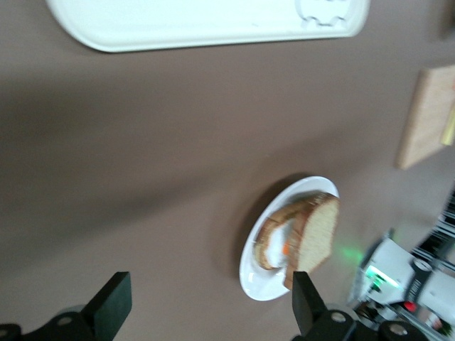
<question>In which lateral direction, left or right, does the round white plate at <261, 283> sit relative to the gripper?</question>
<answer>The answer is right.</answer>
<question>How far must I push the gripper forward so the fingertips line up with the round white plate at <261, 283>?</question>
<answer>I'd say 0.266 metres.</answer>
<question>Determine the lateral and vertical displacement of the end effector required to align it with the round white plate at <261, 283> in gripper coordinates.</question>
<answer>You'd move 0.060 metres right and 0.139 metres down.</answer>
